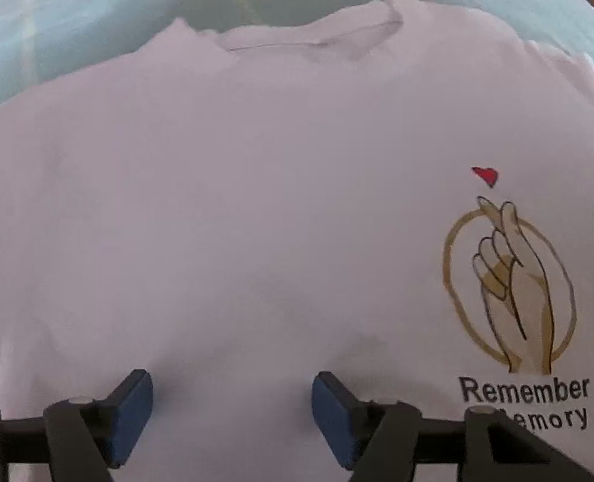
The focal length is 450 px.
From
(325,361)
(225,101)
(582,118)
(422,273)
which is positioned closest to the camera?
(325,361)

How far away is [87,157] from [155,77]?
2.67 inches

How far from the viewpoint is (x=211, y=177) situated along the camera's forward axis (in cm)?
19.9

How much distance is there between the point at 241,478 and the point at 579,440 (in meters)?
0.148

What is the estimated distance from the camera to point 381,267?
0.185 meters

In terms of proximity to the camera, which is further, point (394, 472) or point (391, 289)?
point (391, 289)

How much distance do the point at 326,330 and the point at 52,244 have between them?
11.9cm

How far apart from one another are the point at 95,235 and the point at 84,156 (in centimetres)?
4.8

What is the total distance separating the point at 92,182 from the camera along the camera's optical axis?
0.191 meters

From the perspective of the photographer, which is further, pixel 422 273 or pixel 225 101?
pixel 225 101

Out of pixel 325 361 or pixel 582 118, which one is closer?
pixel 325 361

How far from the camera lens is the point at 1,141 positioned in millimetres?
200

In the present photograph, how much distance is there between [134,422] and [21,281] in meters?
0.091

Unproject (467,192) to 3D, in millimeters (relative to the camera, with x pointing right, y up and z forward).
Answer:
(86, 25, 215)

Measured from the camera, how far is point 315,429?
0.145 meters

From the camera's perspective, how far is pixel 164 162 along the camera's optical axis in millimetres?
202

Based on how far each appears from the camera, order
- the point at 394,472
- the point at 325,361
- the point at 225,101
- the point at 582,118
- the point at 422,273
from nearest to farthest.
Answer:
the point at 394,472
the point at 325,361
the point at 422,273
the point at 225,101
the point at 582,118

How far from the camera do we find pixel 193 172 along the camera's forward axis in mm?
200

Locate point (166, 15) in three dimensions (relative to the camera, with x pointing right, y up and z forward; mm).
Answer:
(-88, 166, 286)

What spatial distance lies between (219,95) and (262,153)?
0.048 metres

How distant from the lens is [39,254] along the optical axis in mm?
168

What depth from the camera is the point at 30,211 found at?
179 millimetres

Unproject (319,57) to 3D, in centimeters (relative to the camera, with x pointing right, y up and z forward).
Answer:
(1.6, 11.2, 26.0)
